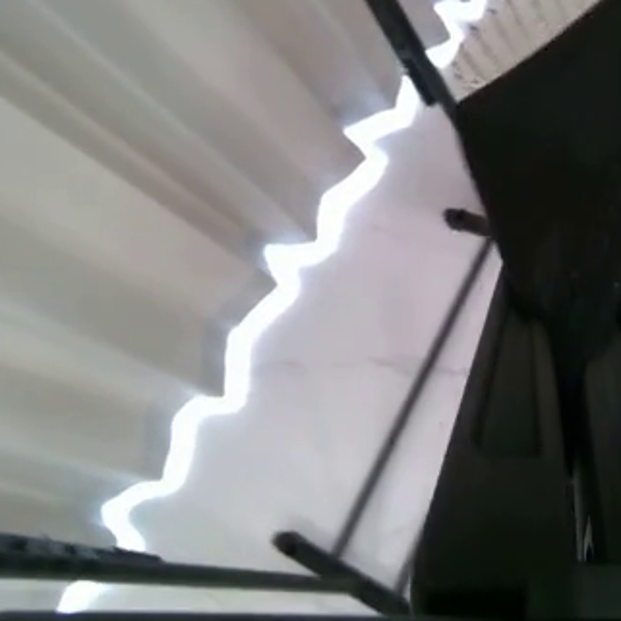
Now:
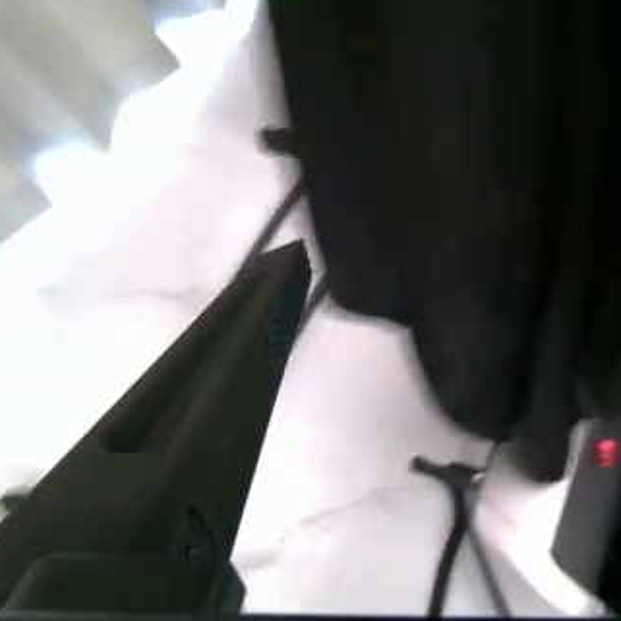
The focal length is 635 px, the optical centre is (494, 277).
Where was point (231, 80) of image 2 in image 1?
[406, 163]
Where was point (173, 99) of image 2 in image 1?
[361, 187]
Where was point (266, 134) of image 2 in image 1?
[440, 209]
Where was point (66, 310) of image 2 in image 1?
[294, 376]
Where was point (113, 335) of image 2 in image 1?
[331, 396]
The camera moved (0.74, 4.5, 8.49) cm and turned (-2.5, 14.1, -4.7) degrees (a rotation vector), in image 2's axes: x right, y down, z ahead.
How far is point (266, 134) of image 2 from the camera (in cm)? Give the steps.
Same point in image 1: (440, 209)
Lens distortion: small
Corrected for the turn = (440, 209) rotated by (2.5, -14.1, 4.7) degrees = (283, 165)
Shift in y = 165 - 134 = 31 px
Pixels from centre = 165 - 277 = -112 px
Depth = (focal length × move down - pixels from centre × move ahead) / shift = (635 × 4.5 - (-112) × 8.49) / 31 = (2857.5 - (-950.88)) / 31 = 3808.38 / 31 = 122.9 cm
